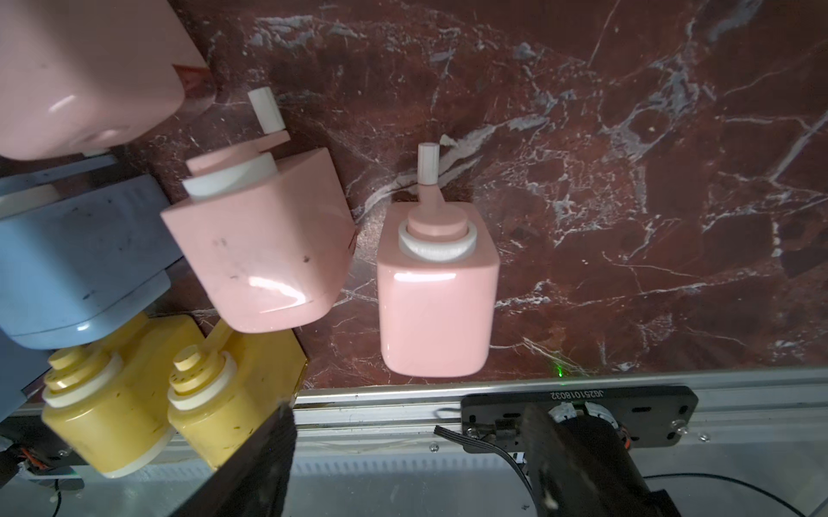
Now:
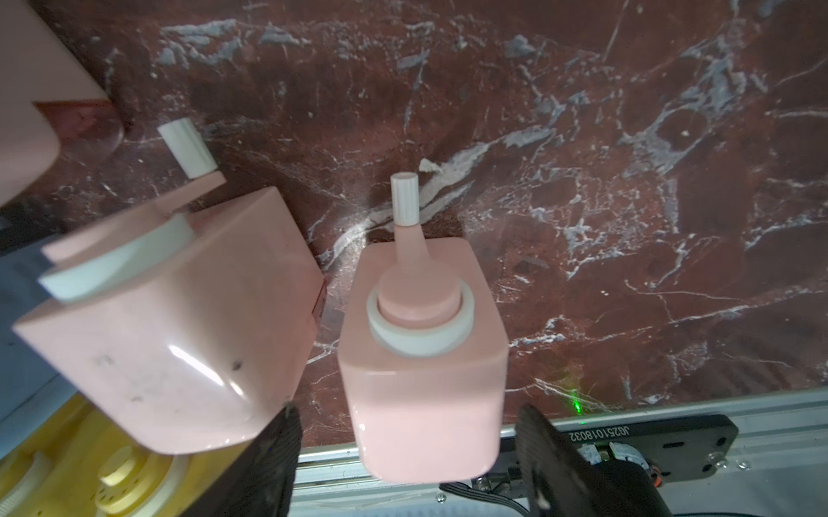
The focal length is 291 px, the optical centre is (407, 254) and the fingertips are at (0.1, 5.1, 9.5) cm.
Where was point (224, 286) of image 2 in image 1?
[300, 203]
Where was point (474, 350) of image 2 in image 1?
[476, 261]
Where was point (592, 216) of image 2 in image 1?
[576, 193]
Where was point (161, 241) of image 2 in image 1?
[260, 167]
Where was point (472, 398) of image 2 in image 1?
[474, 295]
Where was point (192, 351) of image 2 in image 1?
[280, 242]
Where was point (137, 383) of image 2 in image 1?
[237, 263]
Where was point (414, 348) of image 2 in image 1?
[433, 255]
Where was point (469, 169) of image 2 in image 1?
[479, 145]
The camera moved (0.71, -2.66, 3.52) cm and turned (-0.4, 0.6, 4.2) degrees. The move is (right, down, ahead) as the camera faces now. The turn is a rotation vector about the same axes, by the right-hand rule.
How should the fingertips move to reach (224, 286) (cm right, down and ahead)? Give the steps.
Same point in image 1: (300, 203)
Lens distortion: small
With the camera's turn undone = (300, 203) rotated by (0.4, -0.6, -4.2) degrees = (293, 209)
Parallax in y = 209 − 286 = -77 px
Pixels from centre = 209 − 254 = -45 px
Depth = (focal length × move down − pixels from centre × move ahead) ÷ parallax = (291 × (-2.66) − (-45) × 3.52) ÷ (-77) = (-774.06 − (-158.4)) ÷ (-77) = -615.66 ÷ (-77) = 8.0 cm
Right of the camera = (x − centre x) × depth ÷ focal length = (224 − 407) × 8.0 ÷ 291 = -5.0 cm
Down from the camera = (y − centre y) × depth ÷ focal length = (286 − 254) × 8.0 ÷ 291 = 0.9 cm
Offset = (right, down, depth) − fingertips = (-5.0, 0.9, 8.0) − (0.1, 5.1, 9.5) = (-5.1, -4.2, -1.5) cm
Between the fingers? no
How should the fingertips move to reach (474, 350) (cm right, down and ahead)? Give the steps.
Same point in image 1: (476, 261)
Lens distortion: small
With the camera's turn undone = (476, 261) rotated by (0.4, -0.6, -4.2) degrees = (473, 254)
Parallax in y = 254 − 350 = -96 px
Pixels from centre = 254 − 254 = 0 px
Depth = (focal length × move down − pixels from centre × move ahead) ÷ parallax = (291 × (-2.66) − 0 × 3.52) ÷ (-96) = (-774.06 − 0) ÷ (-96) = -774.06 ÷ (-96) = 8.1 cm
Right of the camera ≈ 1.9 cm
Down from the camera ≈ 2.5 cm
Offset = (right, down, depth) − fingertips = (1.9, 2.5, 8.1) − (0.1, 5.1, 9.5) = (1.8, -2.6, -1.4) cm
Between the fingers? no
